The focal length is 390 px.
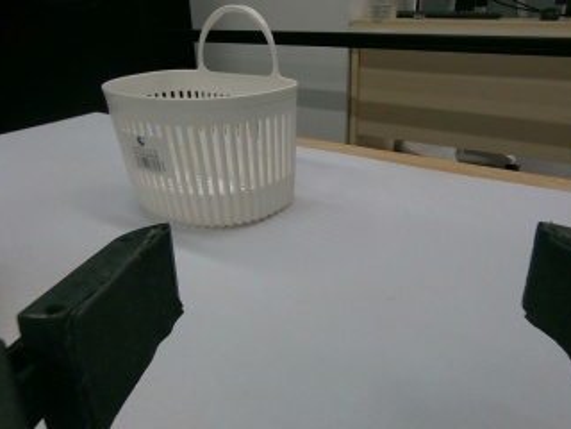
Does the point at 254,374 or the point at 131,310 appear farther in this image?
the point at 254,374

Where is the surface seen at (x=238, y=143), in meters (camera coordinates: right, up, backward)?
(-0.033, 0.050, -0.276)

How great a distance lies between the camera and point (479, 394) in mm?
162

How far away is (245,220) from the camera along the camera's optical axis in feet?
0.999

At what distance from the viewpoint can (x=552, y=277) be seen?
77mm

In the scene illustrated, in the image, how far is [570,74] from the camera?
42.90 inches

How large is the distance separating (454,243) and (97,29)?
5.210 feet

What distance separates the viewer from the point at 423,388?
6.56 inches

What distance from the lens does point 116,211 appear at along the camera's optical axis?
1.112 feet

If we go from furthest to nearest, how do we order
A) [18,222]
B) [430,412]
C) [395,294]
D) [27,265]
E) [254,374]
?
1. [18,222]
2. [27,265]
3. [395,294]
4. [254,374]
5. [430,412]

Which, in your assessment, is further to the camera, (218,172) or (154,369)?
(218,172)

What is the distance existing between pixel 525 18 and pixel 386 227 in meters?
1.302

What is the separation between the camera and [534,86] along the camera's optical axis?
1.153 meters

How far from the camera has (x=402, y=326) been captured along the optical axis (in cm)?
20.1

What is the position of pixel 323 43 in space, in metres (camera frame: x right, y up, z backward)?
(0.114, 0.500, -1.130)

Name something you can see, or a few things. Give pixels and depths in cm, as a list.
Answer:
- basket (204, 152): 27.5 cm

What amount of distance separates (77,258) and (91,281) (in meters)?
0.235

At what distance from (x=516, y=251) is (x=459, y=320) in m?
0.092
